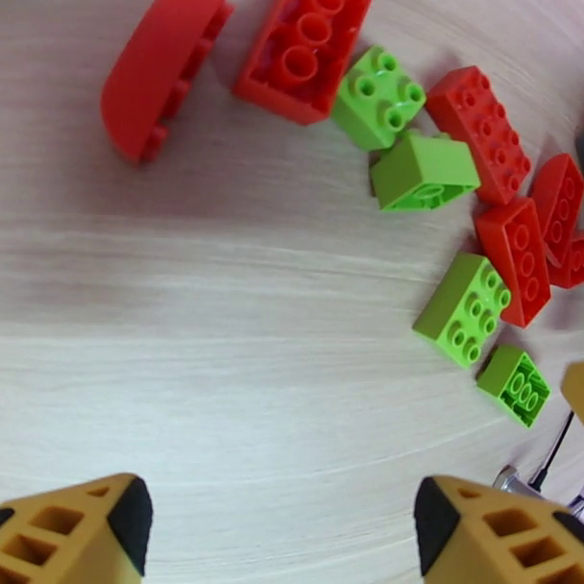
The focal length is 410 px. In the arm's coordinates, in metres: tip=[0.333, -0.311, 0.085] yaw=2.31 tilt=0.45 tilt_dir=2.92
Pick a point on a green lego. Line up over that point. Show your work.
Green lego: at (459, 317)
Going straight down, the gripper lands at: (215, 381)
Offset right in the picture: about 0.108 m
Offset up in the picture: about 0.021 m
Picture right, in the arm's axes = (cos(yaw), sin(yaw)) = (cos(2.31), sin(2.31)) = (-0.674, 0.739)
Picture up, in the arm's axes = (-sin(yaw), cos(yaw)) = (-0.739, -0.674)
Move = offset right * picture right + offset up * picture up = 0.108 * (-0.674, 0.739) + 0.021 * (-0.739, -0.674) = (-0.088, 0.066) m
Goal = tip + move = (0.333, -0.311) + (-0.088, 0.066) = (0.245, -0.245) m
Distance to move = sqrt((-0.088)^2 + 0.066^2) = 0.110 m
Already lined up (within 0.02 m)? 0.110 >= 0.02, so no
